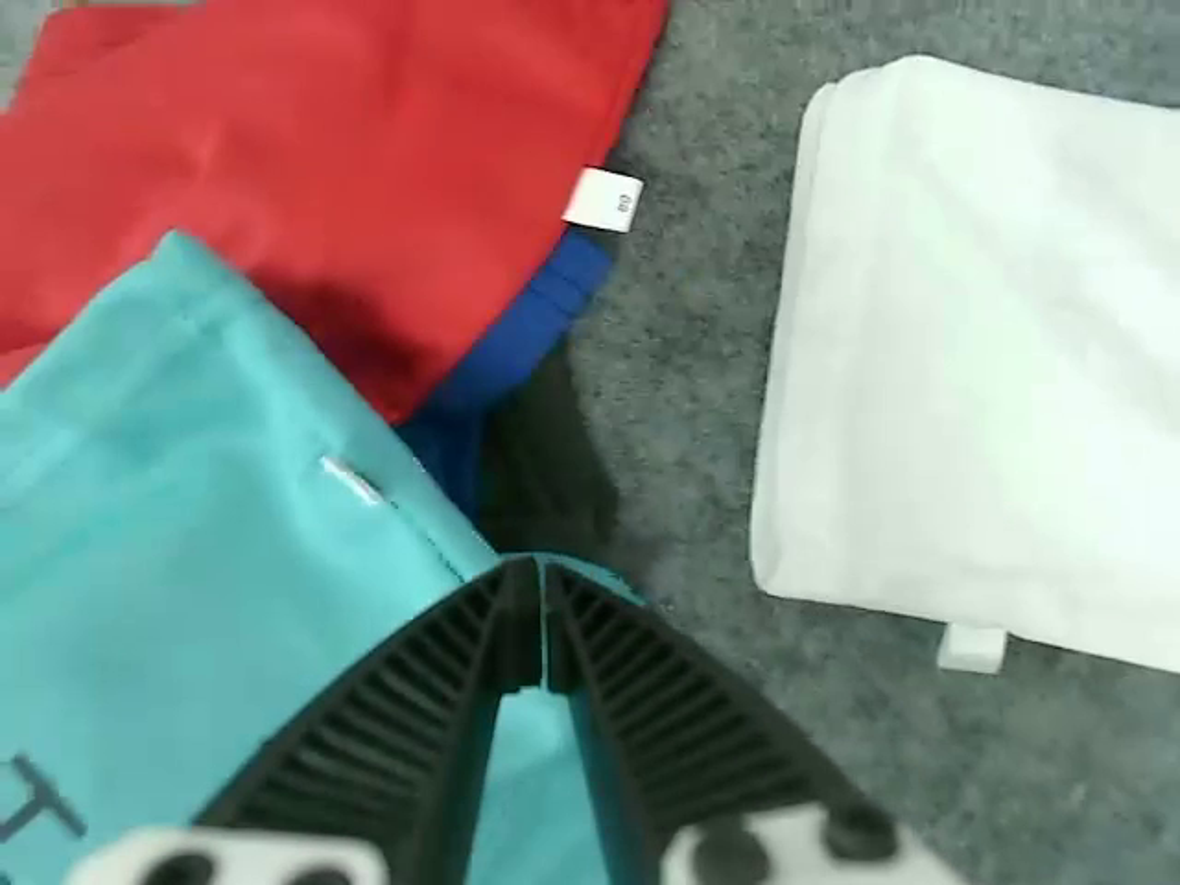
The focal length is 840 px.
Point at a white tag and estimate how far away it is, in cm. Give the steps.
Pixel: (603, 201)
Edge pixels: (574, 193), (635, 208)
Size in the image = √((635 − 574)² + (208 − 193)²) = 63 px
Real size ≈ 1.5 cm
Distance = focal length × real size ÷ size in the image = 840 × 1.5 ÷ 63 = 20.0 cm
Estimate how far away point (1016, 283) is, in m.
0.20
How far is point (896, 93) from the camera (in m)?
0.20
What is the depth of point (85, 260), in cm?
19.7
